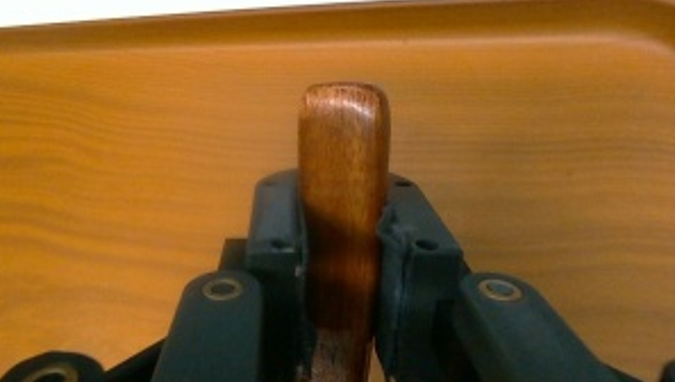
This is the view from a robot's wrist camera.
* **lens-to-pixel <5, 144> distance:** 20.6 cm
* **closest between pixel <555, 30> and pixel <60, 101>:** Pixel <555, 30>
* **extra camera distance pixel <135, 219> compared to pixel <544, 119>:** 2.8 cm
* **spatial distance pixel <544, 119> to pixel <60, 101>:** 19.0 cm
